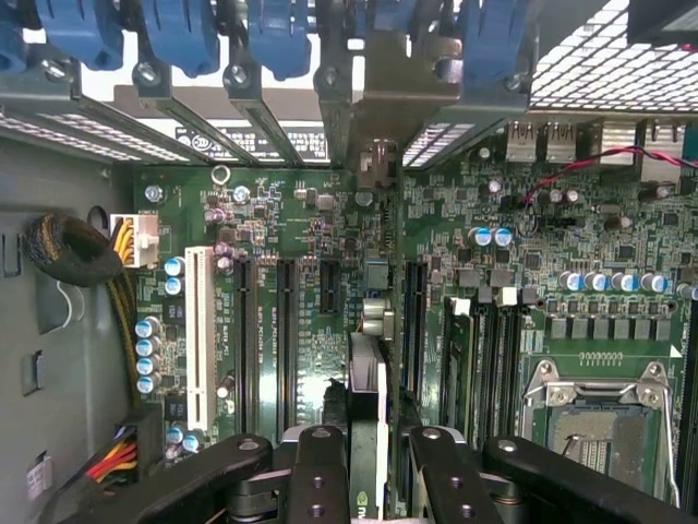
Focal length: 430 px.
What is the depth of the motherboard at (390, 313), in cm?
21.3
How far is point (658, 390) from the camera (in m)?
0.214
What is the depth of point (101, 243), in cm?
17.1
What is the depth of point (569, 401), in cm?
21.2
